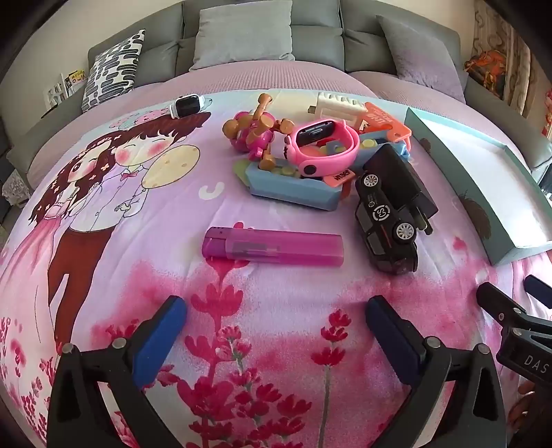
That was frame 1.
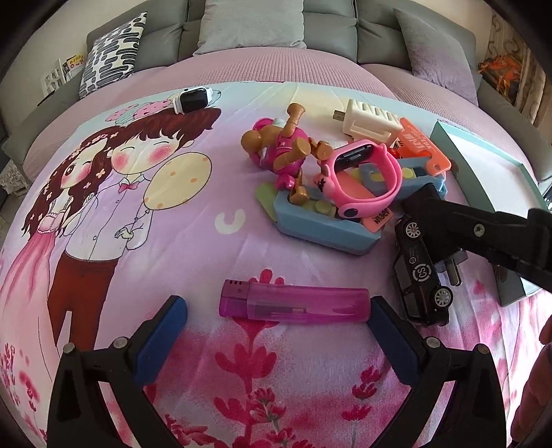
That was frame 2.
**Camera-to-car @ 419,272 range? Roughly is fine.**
Estimated at 4 inches.

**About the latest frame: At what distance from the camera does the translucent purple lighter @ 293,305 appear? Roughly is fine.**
About 4 inches.

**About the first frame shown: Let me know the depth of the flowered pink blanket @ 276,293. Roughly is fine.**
The flowered pink blanket @ 276,293 sits about 4 inches away.

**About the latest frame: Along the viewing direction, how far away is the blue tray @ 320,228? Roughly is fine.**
Maybe 5 inches.

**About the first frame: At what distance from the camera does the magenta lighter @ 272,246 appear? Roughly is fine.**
About 5 inches.

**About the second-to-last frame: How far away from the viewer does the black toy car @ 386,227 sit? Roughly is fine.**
It's 4 inches away.

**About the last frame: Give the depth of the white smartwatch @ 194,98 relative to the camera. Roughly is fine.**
The depth is 8 inches.

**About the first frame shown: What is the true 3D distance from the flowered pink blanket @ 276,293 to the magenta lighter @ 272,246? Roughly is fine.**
I'd say 1 inch.

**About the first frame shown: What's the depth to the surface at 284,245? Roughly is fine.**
5 inches or so.

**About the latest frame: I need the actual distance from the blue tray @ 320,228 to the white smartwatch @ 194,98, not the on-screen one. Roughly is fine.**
approx 9 inches

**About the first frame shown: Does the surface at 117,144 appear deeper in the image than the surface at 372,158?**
Yes

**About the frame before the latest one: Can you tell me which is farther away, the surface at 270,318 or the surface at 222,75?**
That would be the surface at 222,75.

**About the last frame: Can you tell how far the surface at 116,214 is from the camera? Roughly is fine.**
About 6 inches.

